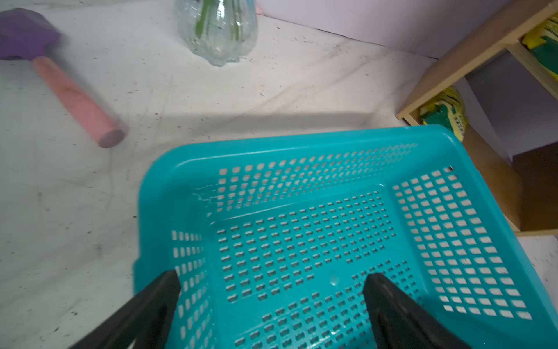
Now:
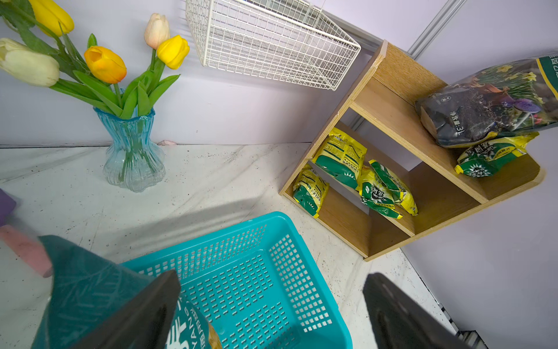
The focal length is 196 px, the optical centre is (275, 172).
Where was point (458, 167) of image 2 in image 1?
out of view
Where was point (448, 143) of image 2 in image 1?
out of view
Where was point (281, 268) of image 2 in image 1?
[415, 215]
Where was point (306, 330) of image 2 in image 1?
[450, 308]
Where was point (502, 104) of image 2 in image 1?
out of view
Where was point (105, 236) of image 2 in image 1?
[177, 113]
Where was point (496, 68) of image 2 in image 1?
out of view
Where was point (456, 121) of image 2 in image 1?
out of view
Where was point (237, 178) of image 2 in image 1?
[342, 81]
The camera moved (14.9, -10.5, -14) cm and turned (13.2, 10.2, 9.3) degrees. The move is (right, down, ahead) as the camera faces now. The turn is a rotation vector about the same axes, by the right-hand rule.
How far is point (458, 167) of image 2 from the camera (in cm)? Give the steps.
Same point in image 1: out of view, so can't triangulate
Estimated depth ≈ 37.6 cm
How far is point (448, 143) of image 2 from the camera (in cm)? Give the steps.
Same point in image 1: out of view, so can't triangulate
Estimated depth ≈ 40.1 cm
